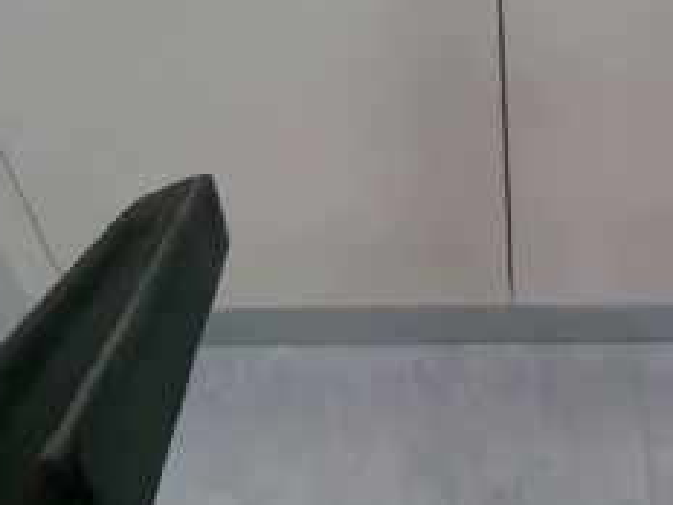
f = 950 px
Along the camera's viewing axis, the point at (155, 91) is 73.0cm out.
From the point at (657, 4) to the point at (155, 91) it is 37.1cm.
For the point at (541, 396) versus the point at (657, 4), closer to the camera is the point at (657, 4).
Along the depth axis, the point at (271, 311) lies beyond the point at (633, 30) by 35.0cm.
The camera's distance to the point at (616, 18) comes out to 62.7cm.
The distance between the lens and the point at (282, 442) is 94.1cm.
